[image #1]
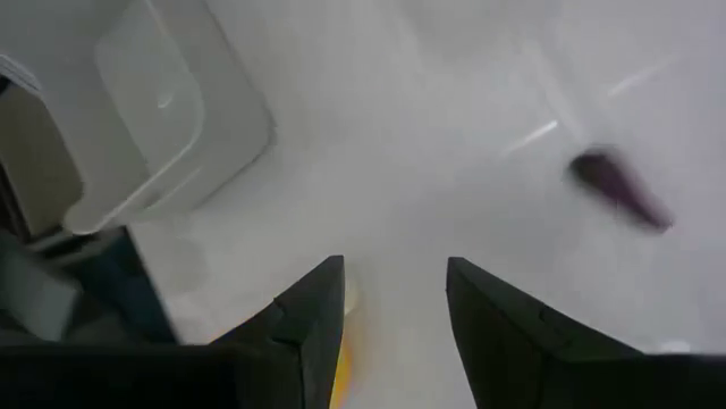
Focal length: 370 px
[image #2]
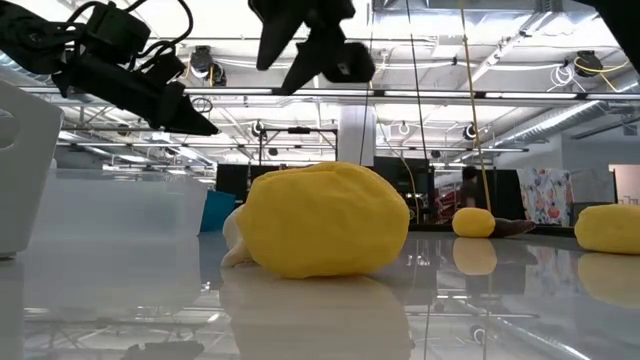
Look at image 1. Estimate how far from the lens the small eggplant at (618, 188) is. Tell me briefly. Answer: Around 20.4 centimeters.
